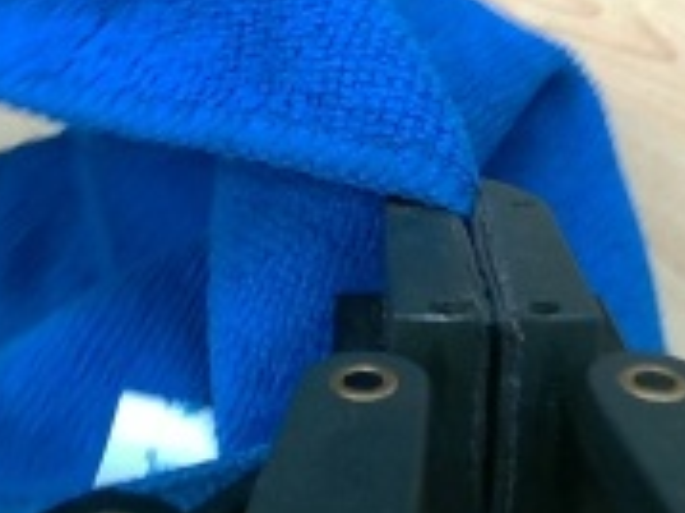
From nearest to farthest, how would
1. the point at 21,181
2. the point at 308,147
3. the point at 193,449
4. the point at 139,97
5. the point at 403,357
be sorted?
the point at 403,357, the point at 308,147, the point at 139,97, the point at 193,449, the point at 21,181

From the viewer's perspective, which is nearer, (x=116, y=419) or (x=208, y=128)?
(x=208, y=128)

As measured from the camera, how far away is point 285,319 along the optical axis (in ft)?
0.394

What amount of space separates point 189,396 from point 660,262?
107 mm

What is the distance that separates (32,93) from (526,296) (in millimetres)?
89

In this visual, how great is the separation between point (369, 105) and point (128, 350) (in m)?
0.090

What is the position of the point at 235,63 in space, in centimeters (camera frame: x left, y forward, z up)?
(1.5, 11.3, 2.7)

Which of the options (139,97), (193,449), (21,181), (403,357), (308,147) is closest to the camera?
(403,357)

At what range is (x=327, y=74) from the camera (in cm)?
10.9

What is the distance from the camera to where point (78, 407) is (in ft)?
0.564

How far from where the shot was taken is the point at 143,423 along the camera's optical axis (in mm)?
170

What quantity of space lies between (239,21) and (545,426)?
0.070m

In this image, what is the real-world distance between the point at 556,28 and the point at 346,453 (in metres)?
0.190

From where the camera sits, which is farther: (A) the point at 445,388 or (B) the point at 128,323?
(B) the point at 128,323

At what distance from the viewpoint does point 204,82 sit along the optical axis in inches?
4.56

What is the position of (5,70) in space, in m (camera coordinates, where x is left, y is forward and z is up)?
(0.054, 0.135, 0.030)

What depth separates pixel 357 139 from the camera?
0.349 ft

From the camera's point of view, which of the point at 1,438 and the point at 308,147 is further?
the point at 1,438

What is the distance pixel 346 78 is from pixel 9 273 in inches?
4.65

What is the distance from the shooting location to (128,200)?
188 millimetres

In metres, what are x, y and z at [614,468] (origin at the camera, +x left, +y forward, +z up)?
(-0.021, 0.064, -0.016)

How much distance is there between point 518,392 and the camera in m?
0.078

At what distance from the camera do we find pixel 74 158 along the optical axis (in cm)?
19.9
